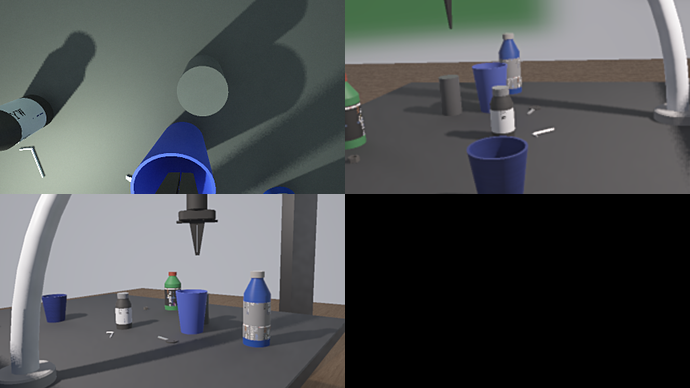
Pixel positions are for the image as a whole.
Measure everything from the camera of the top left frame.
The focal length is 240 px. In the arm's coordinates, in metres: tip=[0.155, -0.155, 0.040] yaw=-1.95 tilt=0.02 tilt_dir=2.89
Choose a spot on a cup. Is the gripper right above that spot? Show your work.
Cup: at (156, 170)
Going straight down, the gripper lands at: (192, 106)
Offset right in the picture ≈ -0.043 m
Offset up in the picture ≈ -0.091 m
Picture right, in the arm's axes = (cos(yaw), sin(yaw)) = (cos(-1.95), sin(-1.95)) = (-0.370, -0.929)
Picture up, in the arm's axes = (-sin(yaw), cos(yaw)) = (0.929, -0.370)
Move = offset right × picture right + offset up × picture up = -0.043 × (-0.370, -0.929) + (-0.091) × (0.929, -0.370) = (-0.069, 0.074) m
Goal = tip + move = (0.155, -0.155) + (-0.069, 0.074) = (0.086, -0.081) m
Length of the move = √((-0.069)² + 0.074²) = 0.101 m
Lined up (within 0.02 m)? 0.101 ≥ 0.02, so no
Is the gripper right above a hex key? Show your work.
Hex key: at (35, 159)
Going straight down, the gripper lands at: (192, 106)
Offset right in the picture ≈ -0.216 m
Offset up in the picture ≈ -0.108 m
Picture right, in the arm's axes = (cos(yaw), sin(yaw)) = (cos(-1.95), sin(-1.95)) = (-0.370, -0.929)
Picture up, in the arm's axes = (-sin(yaw), cos(yaw)) = (0.929, -0.370)
Move = offset right × picture right + offset up × picture up = -0.216 × (-0.370, -0.929) + (-0.108) × (0.929, -0.370) = (-0.020, 0.241) m
Goal = tip + move = (0.155, -0.155) + (-0.020, 0.241) = (0.135, 0.086) m
Length of the move = √((-0.020)² + 0.241²) = 0.242 m
Lined up (within 0.02 m)? 0.242 ≥ 0.02, so no
